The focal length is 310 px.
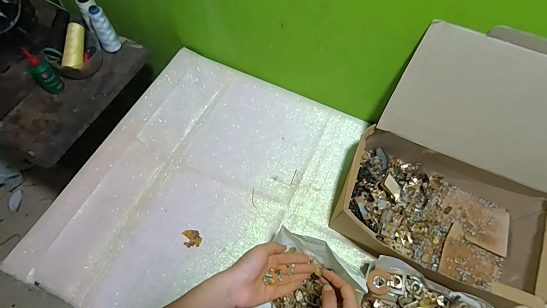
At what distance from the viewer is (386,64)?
58.7 centimetres

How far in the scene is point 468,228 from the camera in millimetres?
597

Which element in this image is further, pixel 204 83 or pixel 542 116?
pixel 204 83

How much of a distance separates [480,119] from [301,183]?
0.33m

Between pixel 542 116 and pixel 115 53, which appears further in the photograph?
pixel 115 53

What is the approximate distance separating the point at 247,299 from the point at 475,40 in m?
0.49

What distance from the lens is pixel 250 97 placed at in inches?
28.66

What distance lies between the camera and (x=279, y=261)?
45.8 centimetres

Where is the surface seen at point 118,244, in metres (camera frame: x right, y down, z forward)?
(-0.298, 0.174, 0.565)

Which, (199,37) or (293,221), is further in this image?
(199,37)

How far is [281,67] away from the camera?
2.289 ft

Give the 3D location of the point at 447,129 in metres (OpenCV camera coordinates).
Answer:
(0.301, -0.041, 0.553)

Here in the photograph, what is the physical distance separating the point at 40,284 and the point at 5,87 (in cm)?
48.2

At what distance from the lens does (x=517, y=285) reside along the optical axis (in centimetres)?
52.1

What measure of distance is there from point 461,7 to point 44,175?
1.61m

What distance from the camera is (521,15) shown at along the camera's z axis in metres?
0.43

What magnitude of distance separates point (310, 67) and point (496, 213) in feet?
1.54

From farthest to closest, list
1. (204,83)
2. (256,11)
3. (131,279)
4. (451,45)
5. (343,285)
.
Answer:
(204,83) → (256,11) → (131,279) → (451,45) → (343,285)

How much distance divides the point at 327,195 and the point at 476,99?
0.988 ft

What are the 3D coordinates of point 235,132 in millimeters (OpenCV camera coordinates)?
(-86, -47, 687)

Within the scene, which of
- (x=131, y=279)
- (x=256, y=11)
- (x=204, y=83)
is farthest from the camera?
(x=204, y=83)

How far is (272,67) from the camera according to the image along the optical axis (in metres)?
0.71

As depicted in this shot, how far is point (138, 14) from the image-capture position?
747mm
